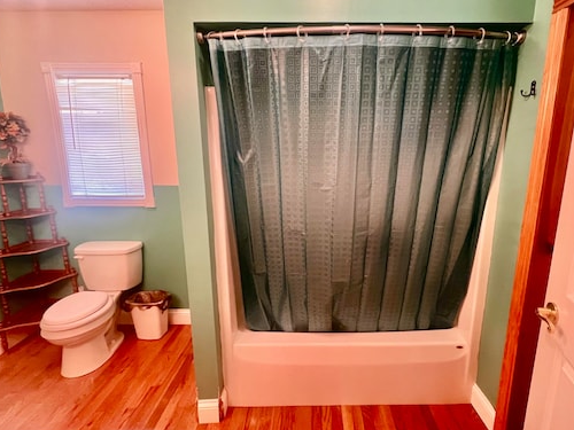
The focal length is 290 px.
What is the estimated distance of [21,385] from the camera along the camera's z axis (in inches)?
79.1

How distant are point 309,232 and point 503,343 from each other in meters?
1.11

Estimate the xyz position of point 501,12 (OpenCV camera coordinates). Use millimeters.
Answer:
(934, -887, 1124)

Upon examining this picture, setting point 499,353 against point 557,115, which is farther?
point 499,353

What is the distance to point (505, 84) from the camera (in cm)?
123

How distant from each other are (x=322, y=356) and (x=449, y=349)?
708 mm

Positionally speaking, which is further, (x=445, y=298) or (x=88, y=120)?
(x=88, y=120)

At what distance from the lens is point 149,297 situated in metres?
2.45

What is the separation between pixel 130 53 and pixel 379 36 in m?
1.81

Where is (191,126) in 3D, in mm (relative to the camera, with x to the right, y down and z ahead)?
(-425, -405, 1340)

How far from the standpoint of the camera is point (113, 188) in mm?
2363

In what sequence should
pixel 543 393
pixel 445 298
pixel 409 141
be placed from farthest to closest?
pixel 445 298 > pixel 409 141 > pixel 543 393

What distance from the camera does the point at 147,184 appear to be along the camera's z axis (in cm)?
232

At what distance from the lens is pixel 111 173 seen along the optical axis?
2333mm

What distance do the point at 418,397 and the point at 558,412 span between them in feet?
3.05

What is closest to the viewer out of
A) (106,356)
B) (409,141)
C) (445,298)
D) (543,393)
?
(543,393)

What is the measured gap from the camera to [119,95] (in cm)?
220

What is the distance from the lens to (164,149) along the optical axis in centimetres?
227

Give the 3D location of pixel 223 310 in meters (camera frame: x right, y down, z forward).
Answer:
(-0.33, 0.51, 1.65)

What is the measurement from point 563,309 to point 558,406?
0.30 metres

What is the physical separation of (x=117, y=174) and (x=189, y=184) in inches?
49.2

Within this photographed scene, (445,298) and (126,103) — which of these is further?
(126,103)

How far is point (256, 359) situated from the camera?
1.65 meters
